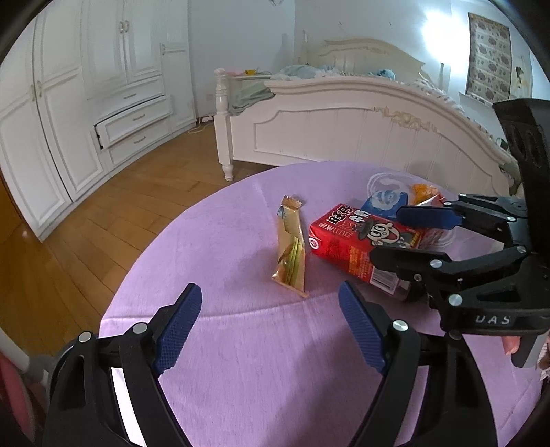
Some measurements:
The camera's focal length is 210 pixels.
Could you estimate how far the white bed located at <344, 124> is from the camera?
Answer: 85.2 cm
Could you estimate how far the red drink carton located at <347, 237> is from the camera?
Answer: 15.8 cm
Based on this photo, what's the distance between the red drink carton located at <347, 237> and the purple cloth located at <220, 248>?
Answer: 11.1 cm
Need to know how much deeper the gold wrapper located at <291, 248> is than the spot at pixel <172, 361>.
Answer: 11.5 cm
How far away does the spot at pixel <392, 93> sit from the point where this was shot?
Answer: 64.8 cm
